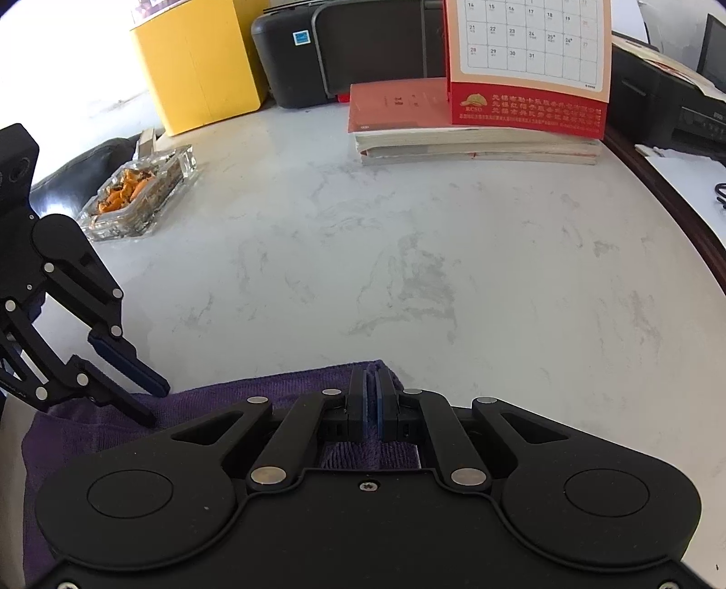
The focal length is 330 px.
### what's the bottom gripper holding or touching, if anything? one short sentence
It's pinching part of the purple cloth between its fingertips.

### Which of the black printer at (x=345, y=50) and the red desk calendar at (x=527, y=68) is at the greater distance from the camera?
black printer

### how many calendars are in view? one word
One

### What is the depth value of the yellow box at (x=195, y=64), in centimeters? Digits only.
39.9

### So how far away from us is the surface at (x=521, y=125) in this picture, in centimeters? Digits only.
28.4

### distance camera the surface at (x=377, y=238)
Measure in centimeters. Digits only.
25.1

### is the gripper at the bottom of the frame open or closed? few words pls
closed, or very nearly

